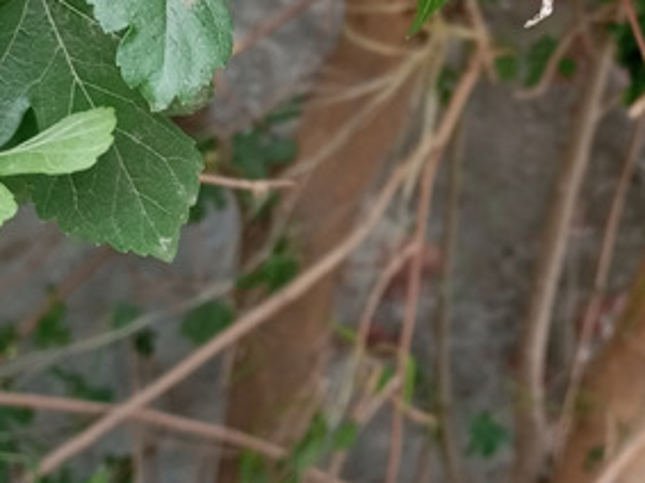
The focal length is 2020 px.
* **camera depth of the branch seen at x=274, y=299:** 1480 mm.
